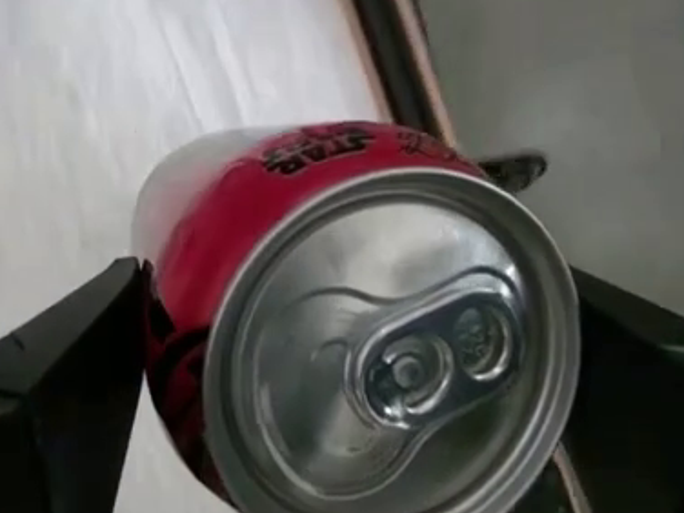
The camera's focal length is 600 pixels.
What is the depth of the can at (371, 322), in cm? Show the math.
Physical span ≈ 6.1 cm
Opposite edges: (146, 322), (577, 322)
Span in pixels = 577 − 146 = 431 px
Distance = focal length × physical span ÷ span in pixels = 600 × 6.1 ÷ 431 = 8.5 cm
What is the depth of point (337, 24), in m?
0.371
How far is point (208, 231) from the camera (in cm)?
8.8
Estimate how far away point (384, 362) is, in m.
0.084
